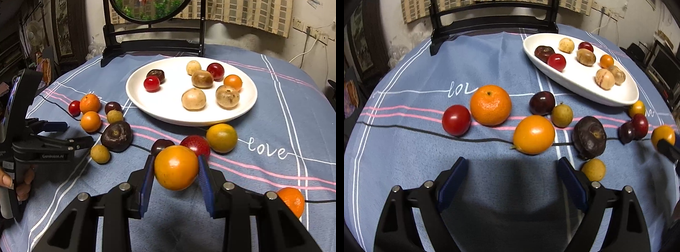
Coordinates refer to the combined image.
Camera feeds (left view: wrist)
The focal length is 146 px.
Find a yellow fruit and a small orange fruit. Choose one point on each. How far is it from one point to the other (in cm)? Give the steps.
Yellow fruit: pixel (221, 137), depth ≈ 17.4 cm
Small orange fruit: pixel (176, 167), depth ≈ 10.3 cm
Difference in the image plane ≈ 5.7 cm
Depth difference = 17.4 - 10.3 = 7.1 cm
Total distance = √(difference in the image plane² + depth difference²) = √(5.7² + 7.1²) = 9.1 cm
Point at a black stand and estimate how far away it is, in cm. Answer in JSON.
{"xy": [153, 44], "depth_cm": 44.0}
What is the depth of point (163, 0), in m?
0.327
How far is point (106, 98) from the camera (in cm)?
28.9
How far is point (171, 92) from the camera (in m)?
0.287
